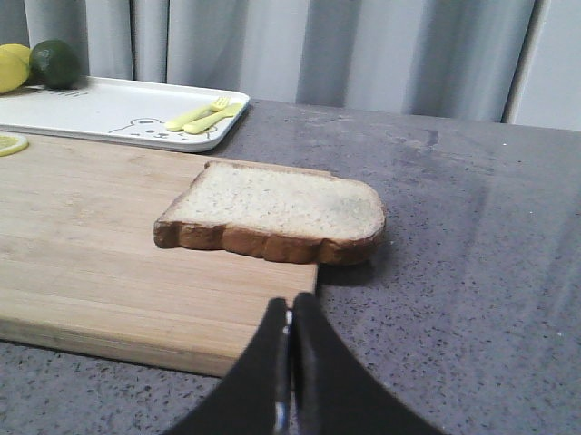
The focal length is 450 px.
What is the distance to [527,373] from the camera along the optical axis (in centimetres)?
22.2

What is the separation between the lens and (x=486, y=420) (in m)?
0.196

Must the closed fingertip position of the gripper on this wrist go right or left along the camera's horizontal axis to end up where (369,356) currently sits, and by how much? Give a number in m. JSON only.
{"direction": "right", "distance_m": 0.038}

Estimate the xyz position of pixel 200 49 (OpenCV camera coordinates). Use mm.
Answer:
(-141, -254, 723)

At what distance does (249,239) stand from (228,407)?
7.86 inches

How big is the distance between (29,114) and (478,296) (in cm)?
51.5

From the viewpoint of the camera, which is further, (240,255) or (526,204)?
(526,204)

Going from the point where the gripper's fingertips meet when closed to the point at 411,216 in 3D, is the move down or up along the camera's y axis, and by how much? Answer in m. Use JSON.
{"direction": "up", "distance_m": 0.024}

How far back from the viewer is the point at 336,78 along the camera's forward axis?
730mm

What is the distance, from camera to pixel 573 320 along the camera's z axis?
26.4 cm

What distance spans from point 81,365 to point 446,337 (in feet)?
0.600

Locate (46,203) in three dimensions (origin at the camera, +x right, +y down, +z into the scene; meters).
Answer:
(-0.166, -0.002, 0.310)

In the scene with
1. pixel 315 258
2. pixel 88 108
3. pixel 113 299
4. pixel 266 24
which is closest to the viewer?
pixel 113 299

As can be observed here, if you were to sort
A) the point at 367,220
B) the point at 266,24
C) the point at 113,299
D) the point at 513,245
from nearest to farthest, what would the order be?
the point at 113,299 → the point at 367,220 → the point at 513,245 → the point at 266,24

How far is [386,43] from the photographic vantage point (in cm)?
69.5

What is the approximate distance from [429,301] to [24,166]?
32.5 cm

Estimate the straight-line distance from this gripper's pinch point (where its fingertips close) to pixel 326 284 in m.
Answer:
0.162

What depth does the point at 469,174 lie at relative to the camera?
0.482 m

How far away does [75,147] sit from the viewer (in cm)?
41.3

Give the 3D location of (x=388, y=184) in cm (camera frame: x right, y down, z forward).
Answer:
(9.8, -2.2, 43.6)

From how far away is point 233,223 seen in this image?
27.1 cm

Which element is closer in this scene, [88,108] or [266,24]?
[88,108]

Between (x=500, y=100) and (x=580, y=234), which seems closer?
(x=580, y=234)

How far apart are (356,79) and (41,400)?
0.643 meters

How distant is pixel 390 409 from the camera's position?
2.56 inches

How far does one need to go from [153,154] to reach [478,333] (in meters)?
0.305

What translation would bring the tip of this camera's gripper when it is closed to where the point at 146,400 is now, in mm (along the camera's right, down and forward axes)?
(-63, 51, 76)
